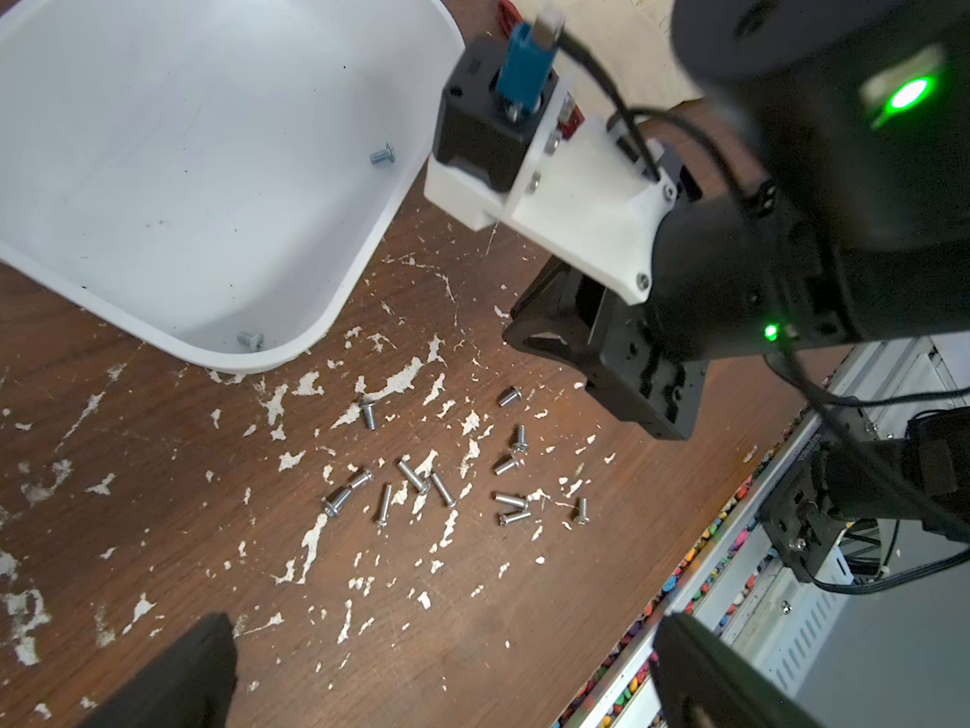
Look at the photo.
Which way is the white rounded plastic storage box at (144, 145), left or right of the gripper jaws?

left

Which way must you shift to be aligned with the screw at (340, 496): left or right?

left

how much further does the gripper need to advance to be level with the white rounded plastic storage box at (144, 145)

approx. 205 mm

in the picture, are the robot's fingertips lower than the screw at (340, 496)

yes

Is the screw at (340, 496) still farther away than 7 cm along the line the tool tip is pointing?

yes

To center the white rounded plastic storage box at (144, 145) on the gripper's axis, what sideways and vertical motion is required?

left 160 mm and up 90 mm

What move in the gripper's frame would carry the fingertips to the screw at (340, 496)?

left 55 mm, down 72 mm and forward 128 mm

